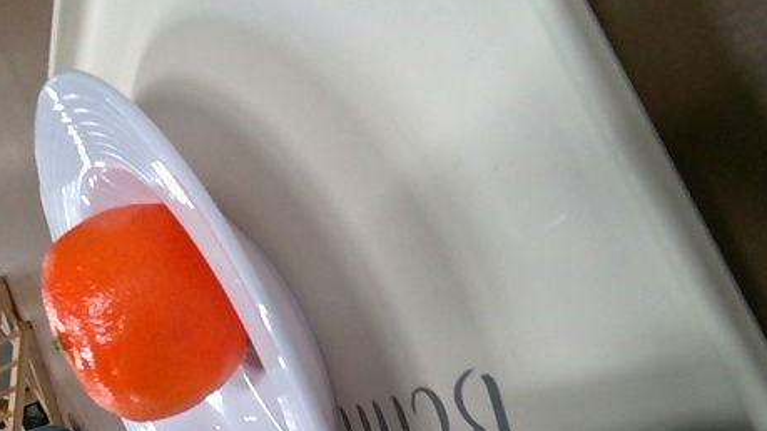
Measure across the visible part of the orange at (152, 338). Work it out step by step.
Real span: about 6.9 cm
Edge pixels: (84, 221), (192, 405)
Apparent span = sqrt((192 - 84)^2 + (405 - 221)^2) = 213 px
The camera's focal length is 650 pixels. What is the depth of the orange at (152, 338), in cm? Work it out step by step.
Depth = focal length * real span / apparent span = 650 * 6.9 / 213 = 21.1 cm
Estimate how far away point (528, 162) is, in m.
0.111
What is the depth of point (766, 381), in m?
0.090
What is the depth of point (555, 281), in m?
0.117
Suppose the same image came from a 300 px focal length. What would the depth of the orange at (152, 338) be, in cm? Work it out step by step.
Depth = focal length * real span / apparent span = 300 * 6.9 / 213 = 9.7 cm
